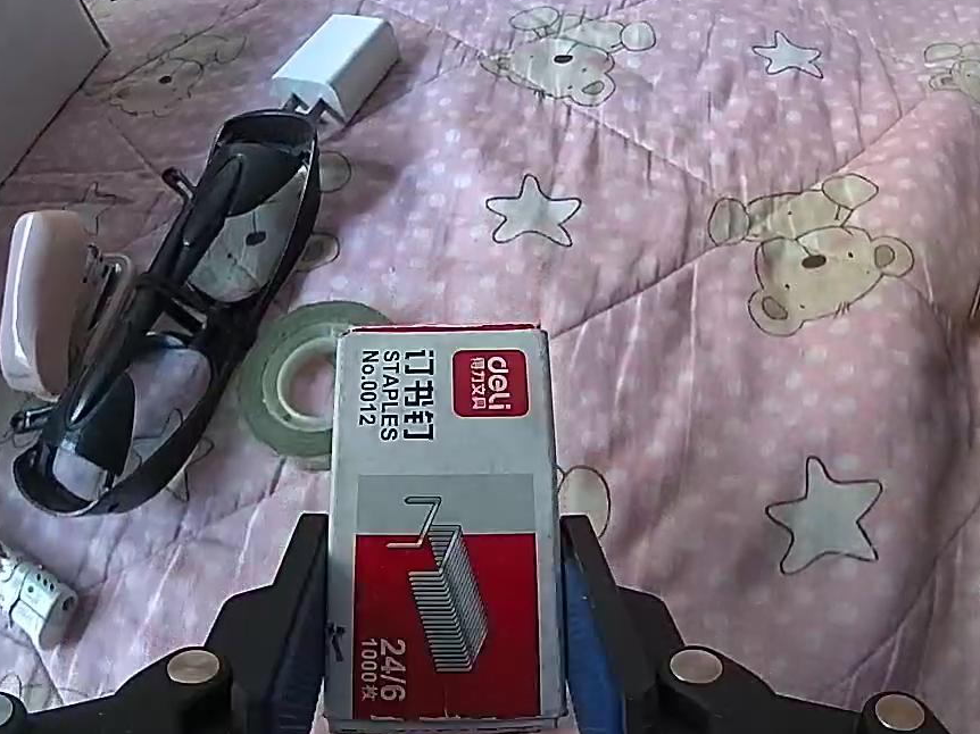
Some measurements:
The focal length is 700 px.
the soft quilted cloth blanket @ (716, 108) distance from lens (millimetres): 222
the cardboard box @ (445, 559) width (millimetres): 36
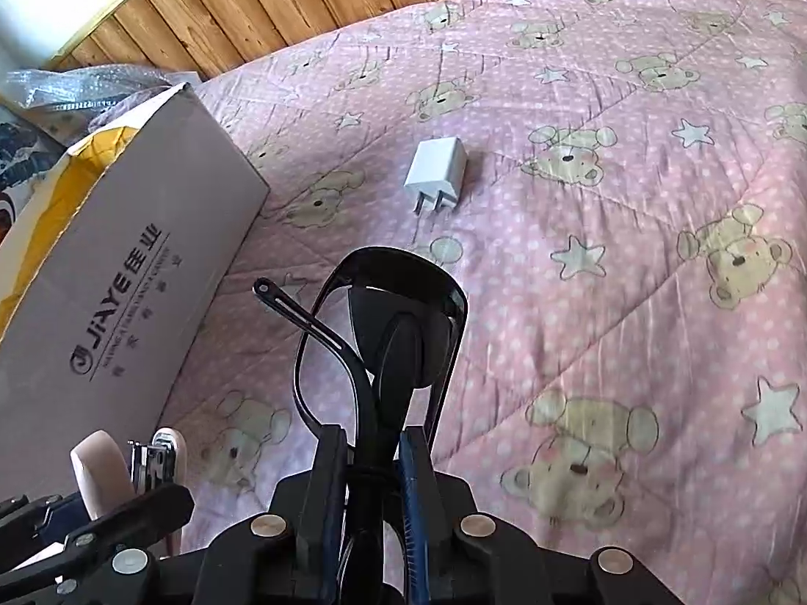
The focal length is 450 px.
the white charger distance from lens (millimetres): 262
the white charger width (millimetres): 34
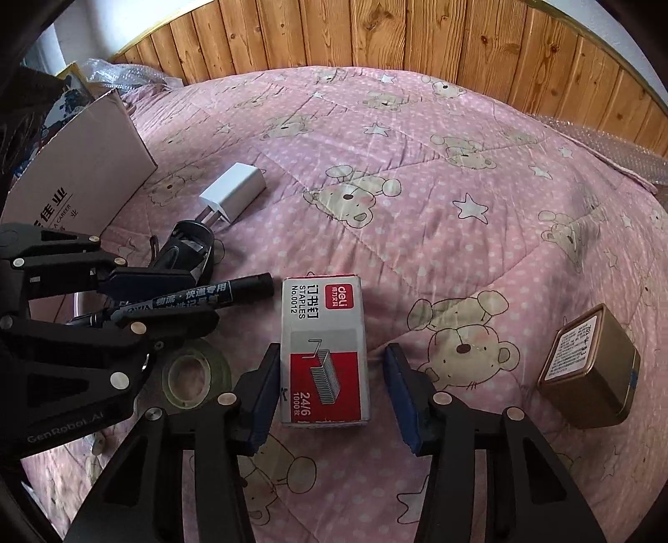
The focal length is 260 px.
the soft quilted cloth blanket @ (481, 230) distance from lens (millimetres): 153
